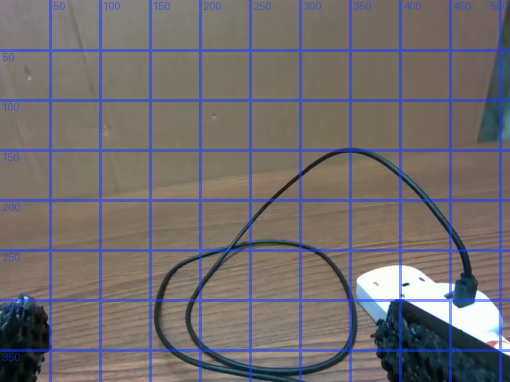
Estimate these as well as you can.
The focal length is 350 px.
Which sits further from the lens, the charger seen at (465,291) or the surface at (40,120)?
the surface at (40,120)
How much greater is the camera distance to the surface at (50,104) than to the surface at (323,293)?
19.4 cm
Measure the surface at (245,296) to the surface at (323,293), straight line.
7.9 cm
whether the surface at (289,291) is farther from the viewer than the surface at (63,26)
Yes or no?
no
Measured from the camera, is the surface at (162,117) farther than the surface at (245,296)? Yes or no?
yes
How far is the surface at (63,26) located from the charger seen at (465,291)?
60.5 cm
